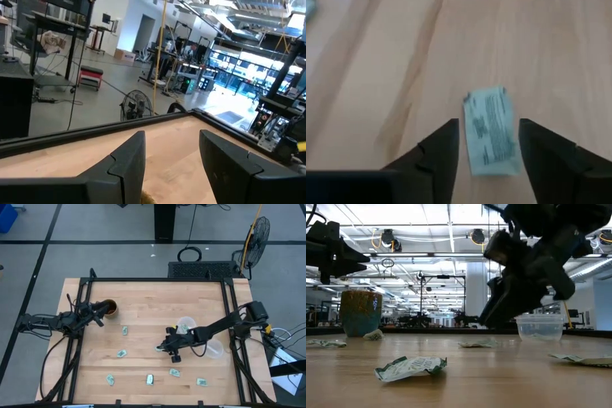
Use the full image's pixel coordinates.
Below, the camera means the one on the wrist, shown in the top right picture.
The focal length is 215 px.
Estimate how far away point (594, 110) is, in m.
0.152
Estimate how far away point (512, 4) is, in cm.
18.4
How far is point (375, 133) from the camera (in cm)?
13.1
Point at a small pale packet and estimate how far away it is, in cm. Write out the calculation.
Position in the image: (492, 132)
Opposite edges: (484, 88), (497, 174)
Span in the image = sqrt((497 - 484)^2 + (174 - 88)^2) = 87 px
Physical span ≈ 5.6 cm
Distance from the camera = focal length * physical span / span in the image = 215 * 5.6 / 87 = 13.8 cm
